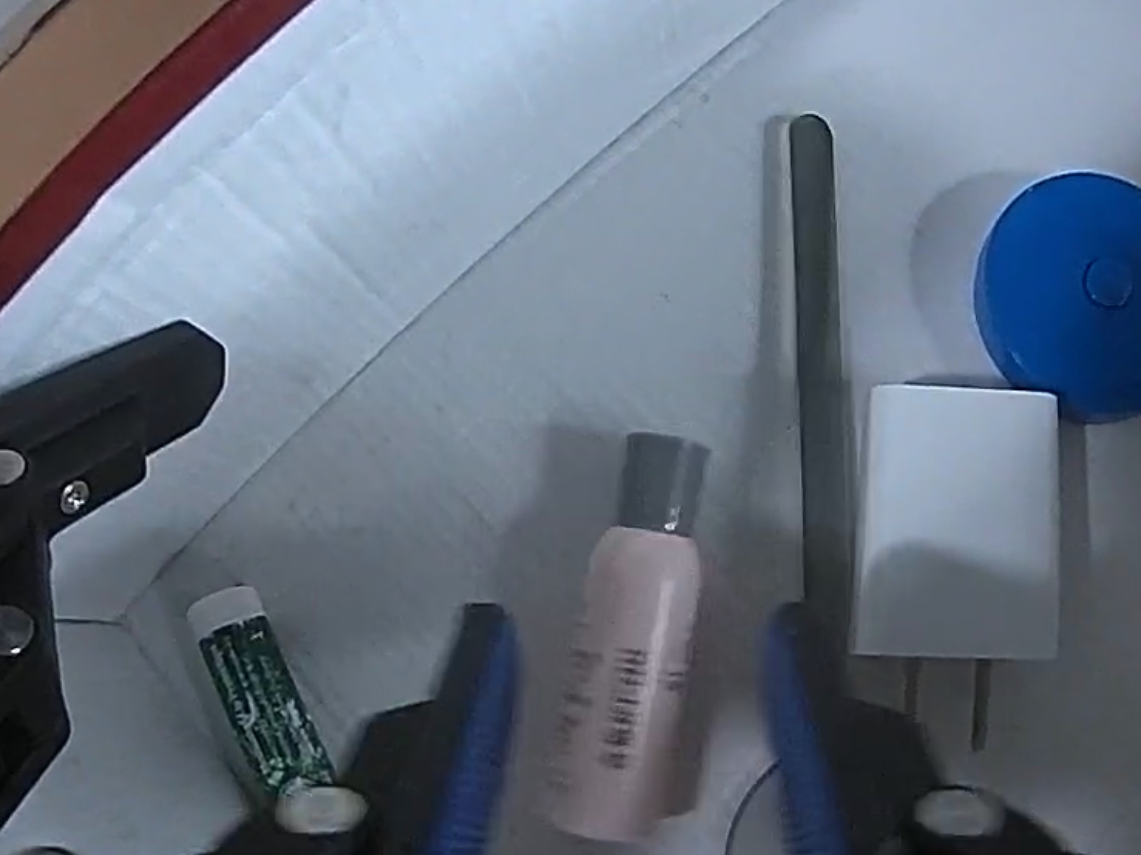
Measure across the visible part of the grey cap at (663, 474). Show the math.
Physical span ≈ 1.8 cm
Edges: (655, 530), (669, 435)
Span in pixels = √((669 - 655)² + (530 - 435)²) = 96 px
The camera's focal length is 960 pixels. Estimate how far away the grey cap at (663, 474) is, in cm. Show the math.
Depth = focal length × physical span / span in pixels = 960 × 1.8 / 96 = 18.0 cm
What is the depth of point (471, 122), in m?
0.157
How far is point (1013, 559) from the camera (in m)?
0.149
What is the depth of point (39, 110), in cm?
23.0
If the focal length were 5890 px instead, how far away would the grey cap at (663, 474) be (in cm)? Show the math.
Depth = focal length × physical span / span in pixels = 5890 × 1.8 / 96 = 110.4 cm
